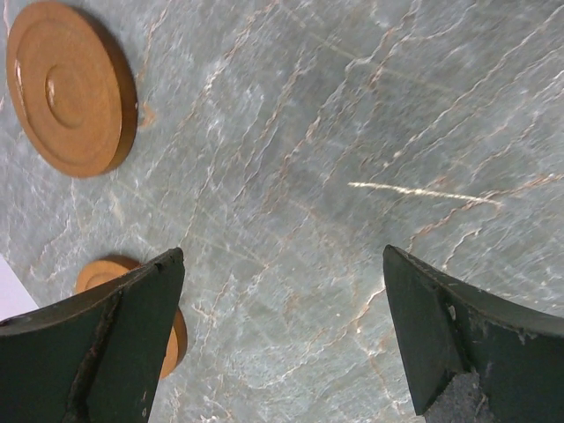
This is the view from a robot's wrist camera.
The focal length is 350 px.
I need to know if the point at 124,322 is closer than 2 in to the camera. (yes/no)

no

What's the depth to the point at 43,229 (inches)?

About 11.9 in.

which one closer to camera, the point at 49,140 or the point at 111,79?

The point at 111,79 is closest.

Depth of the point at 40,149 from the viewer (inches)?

It's 9.9 in away.

